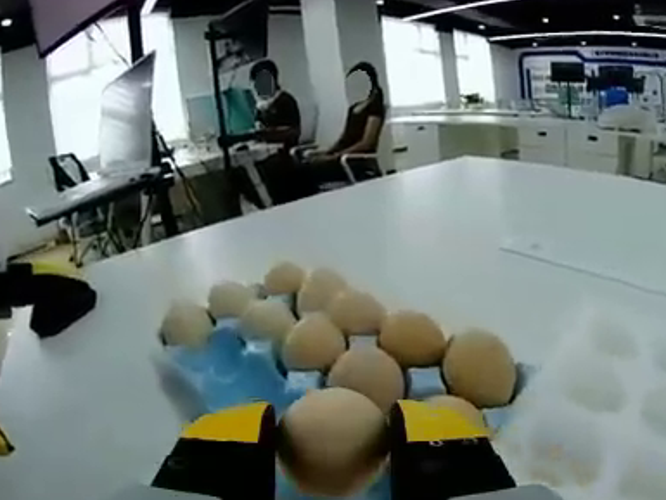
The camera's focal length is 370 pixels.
The blue egg tray @ <220, 369> has a depth from the camera of 0.2 m.
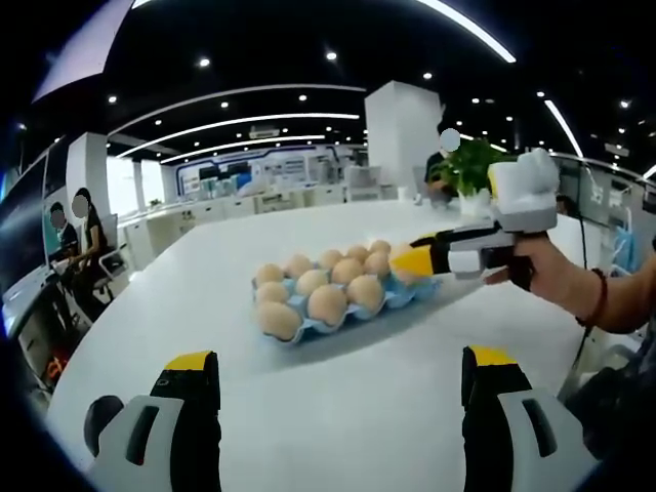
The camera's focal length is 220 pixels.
The green plant @ <474, 164> has a depth from the camera of 0.7 m.
